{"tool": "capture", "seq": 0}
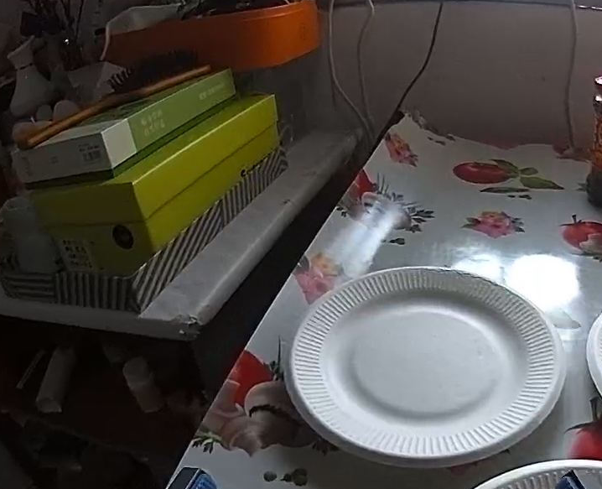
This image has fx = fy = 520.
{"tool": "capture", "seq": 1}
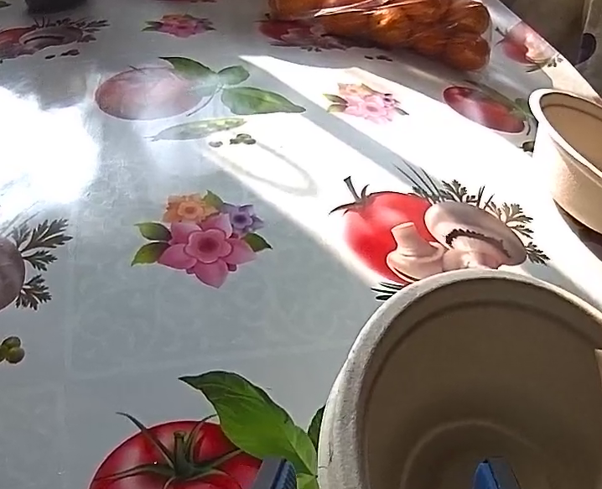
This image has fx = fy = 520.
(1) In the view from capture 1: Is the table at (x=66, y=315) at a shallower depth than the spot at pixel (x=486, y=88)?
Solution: yes
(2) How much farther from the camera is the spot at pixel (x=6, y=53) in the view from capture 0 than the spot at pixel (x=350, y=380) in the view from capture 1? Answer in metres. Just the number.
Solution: 0.646
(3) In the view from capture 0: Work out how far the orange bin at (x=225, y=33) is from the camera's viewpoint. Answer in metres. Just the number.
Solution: 0.606
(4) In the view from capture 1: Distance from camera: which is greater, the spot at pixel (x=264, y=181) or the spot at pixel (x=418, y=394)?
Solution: spot at pixel (x=264, y=181)
